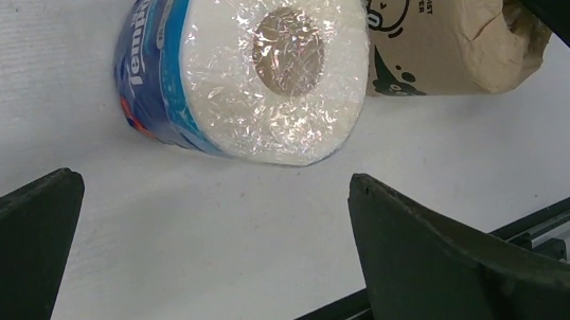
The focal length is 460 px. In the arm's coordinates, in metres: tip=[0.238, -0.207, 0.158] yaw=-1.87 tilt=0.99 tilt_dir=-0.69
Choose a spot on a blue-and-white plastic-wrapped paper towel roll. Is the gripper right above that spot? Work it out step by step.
Blue-and-white plastic-wrapped paper towel roll: pixel (242, 51)
Spot straight below the gripper: (99, 155)
Error right in the picture ≈ 0.032 m
Error up in the picture ≈ 0.050 m
Picture right, in the arm's axes = (cos(yaw), sin(yaw)) = (cos(-1.87), sin(-1.87)) = (-0.295, -0.956)
Picture up, in the arm's axes = (-sin(yaw), cos(yaw)) = (0.956, -0.295)
Move = error right × picture right + error up × picture up = 0.032 × (-0.295, -0.956) + 0.050 × (0.956, -0.295) = (0.038, -0.045) m
New position = tip + move = (0.238, -0.207) + (0.038, -0.045) = (0.276, -0.252) m
Length of the move = √(0.038² + (-0.045)²) = 0.059 m
Lined up (within 0.02 m)? 0.059 ≥ 0.02, so no
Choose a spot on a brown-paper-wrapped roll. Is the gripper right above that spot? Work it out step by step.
Brown-paper-wrapped roll: pixel (460, 42)
Spot straight below the gripper: (99, 155)
Error right in the picture ≈ 0.179 m
Error up in the picture ≈ 0.067 m
Picture right, in the arm's axes = (cos(yaw), sin(yaw)) = (cos(-1.87), sin(-1.87)) = (-0.295, -0.956)
Picture up, in the arm's axes = (-sin(yaw), cos(yaw)) = (0.956, -0.295)
Move = error right × picture right + error up × picture up = 0.179 × (-0.295, -0.956) + 0.067 × (0.956, -0.295) = (0.011, -0.191) m
New position = tip + move = (0.238, -0.207) + (0.011, -0.191) = (0.249, -0.398) m
Length of the move = √(0.011² + (-0.191)²) = 0.191 m
Lined up (within 0.02 m)? 0.191 ≥ 0.02, so no
